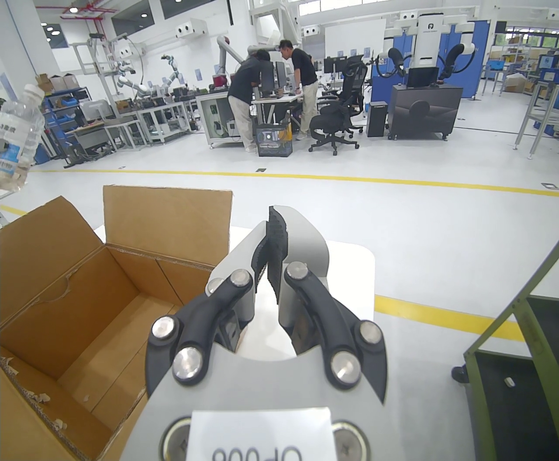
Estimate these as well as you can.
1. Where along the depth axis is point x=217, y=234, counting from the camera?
I'd estimate 31 centimeters.
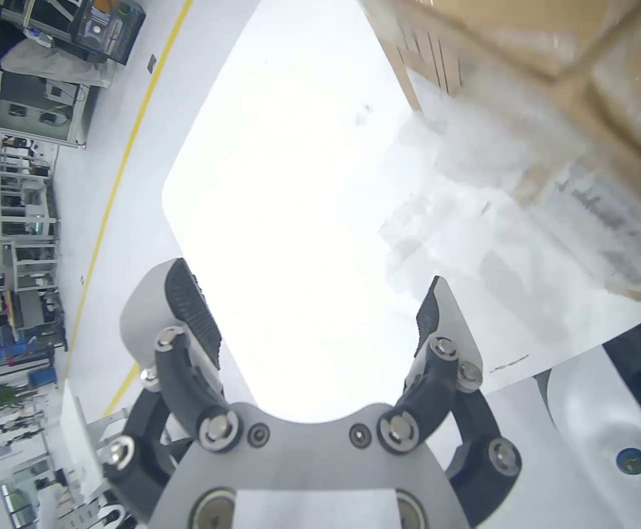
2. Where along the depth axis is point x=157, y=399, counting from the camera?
I'd estimate 8 centimeters.
